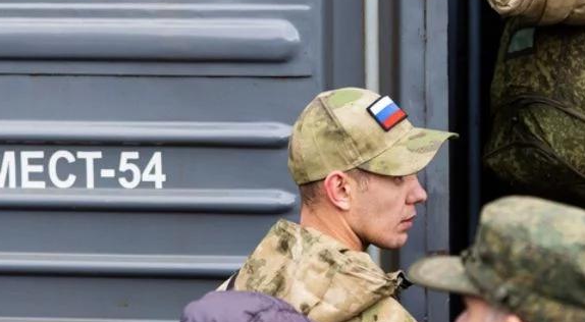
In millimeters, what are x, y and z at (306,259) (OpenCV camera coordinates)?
(22, 154, 2483)

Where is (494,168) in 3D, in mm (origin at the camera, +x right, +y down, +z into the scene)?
(431, 16, 3365)

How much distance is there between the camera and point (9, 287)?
315 cm

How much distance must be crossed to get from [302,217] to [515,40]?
860mm

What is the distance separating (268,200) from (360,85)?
0.29m

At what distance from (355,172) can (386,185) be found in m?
0.06

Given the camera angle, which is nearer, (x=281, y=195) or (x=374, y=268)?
(x=374, y=268)

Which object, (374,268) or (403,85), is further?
(403,85)

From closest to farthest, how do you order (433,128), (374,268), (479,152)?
1. (374,268)
2. (433,128)
3. (479,152)

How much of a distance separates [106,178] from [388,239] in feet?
2.38

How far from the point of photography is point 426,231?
2.97 meters

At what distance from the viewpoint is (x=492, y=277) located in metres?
1.66

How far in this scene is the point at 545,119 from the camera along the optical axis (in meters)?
3.22

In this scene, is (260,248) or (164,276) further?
(164,276)

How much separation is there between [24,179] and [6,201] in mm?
55

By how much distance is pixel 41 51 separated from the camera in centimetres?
311

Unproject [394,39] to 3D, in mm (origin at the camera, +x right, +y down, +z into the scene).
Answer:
(196, -233, 3040)

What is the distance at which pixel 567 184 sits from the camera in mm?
3271

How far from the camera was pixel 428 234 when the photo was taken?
2974mm

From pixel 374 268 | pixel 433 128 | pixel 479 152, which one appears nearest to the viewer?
pixel 374 268

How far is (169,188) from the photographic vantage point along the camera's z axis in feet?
10.1

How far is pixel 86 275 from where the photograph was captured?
3114 mm

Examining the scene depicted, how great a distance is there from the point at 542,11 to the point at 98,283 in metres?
1.01
